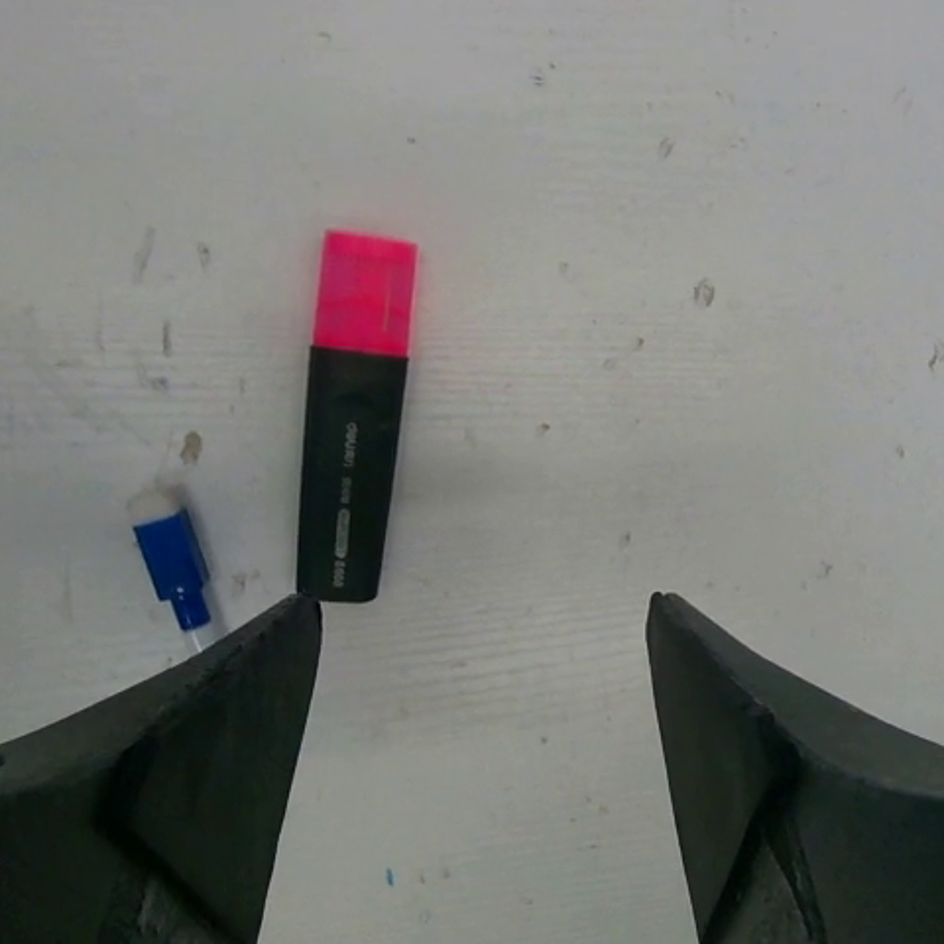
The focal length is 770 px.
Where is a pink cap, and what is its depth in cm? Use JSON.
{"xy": [366, 270], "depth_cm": 21.0}
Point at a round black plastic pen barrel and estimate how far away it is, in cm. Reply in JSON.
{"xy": [356, 368], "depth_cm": 21.1}
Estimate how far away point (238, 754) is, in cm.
10.4
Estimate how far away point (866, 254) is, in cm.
25.5
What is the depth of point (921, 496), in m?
0.27
